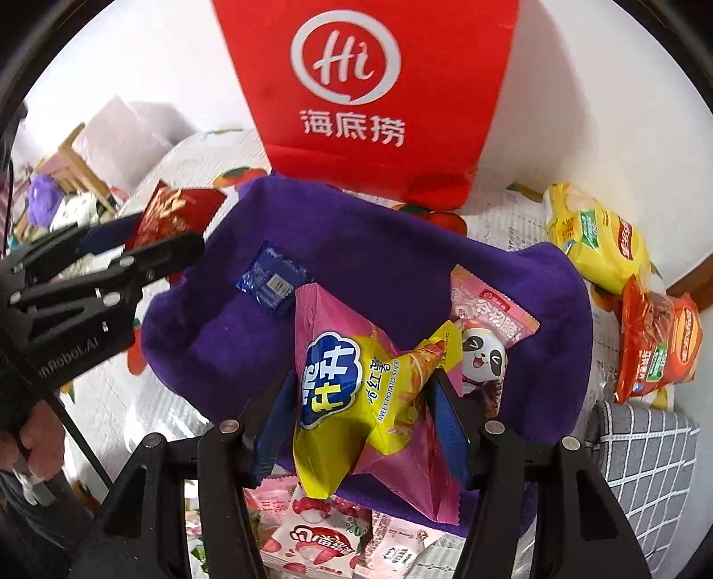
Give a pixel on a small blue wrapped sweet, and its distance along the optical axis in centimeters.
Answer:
[272, 281], 21.6 centimeters

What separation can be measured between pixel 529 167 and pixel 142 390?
1.641 ft

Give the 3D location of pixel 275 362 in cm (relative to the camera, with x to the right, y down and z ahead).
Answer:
(-6.7, 4.6, 20.4)

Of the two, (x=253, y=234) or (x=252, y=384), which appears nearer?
(x=252, y=384)

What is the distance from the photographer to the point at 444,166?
206 millimetres

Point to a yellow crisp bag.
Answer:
(592,241)

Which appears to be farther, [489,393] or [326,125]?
[326,125]

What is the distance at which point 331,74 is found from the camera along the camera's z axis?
0.495 ft

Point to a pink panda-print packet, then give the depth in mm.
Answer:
[486,329], 161 mm

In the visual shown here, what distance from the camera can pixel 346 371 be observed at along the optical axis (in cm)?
9.0

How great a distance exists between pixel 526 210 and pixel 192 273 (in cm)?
36.0

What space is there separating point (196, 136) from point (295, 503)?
1.842 feet

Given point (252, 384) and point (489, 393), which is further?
point (252, 384)

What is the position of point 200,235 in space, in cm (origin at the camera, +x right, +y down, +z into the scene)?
(-8.2, -3.4, 12.0)

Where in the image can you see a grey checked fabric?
[645, 450]

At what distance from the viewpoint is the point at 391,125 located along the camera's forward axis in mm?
184

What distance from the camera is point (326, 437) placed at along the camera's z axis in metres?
0.089

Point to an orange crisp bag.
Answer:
(654,343)

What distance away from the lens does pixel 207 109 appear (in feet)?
1.084

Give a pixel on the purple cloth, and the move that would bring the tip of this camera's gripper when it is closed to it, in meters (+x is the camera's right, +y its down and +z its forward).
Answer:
(391, 250), offset (0.024, -0.082, 0.103)

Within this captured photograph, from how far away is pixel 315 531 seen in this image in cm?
13.0

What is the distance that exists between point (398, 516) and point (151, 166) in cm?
62.7

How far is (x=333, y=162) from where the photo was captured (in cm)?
24.5
